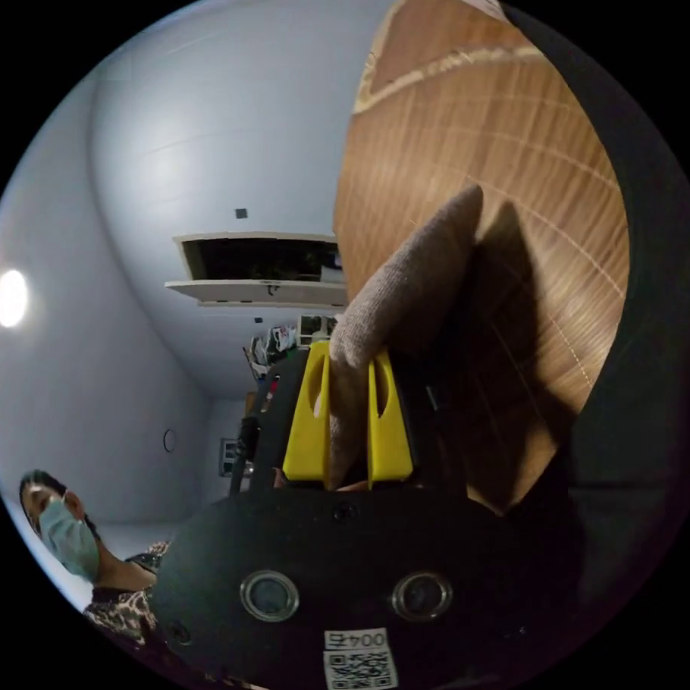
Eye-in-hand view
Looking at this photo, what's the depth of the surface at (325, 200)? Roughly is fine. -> approximately 229 cm
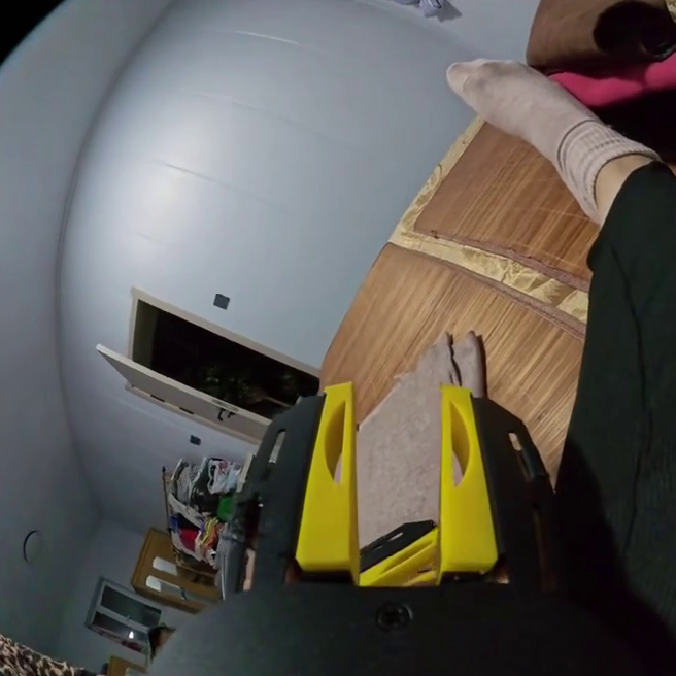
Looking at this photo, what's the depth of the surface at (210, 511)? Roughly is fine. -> approximately 321 cm
